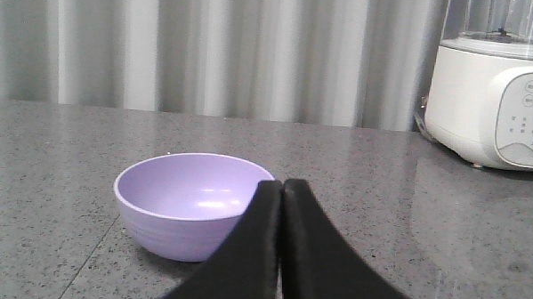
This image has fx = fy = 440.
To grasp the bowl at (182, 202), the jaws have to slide left.
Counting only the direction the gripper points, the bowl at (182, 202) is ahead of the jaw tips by 258 mm.
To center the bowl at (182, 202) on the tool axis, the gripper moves 94 mm to the left and 170 mm down.
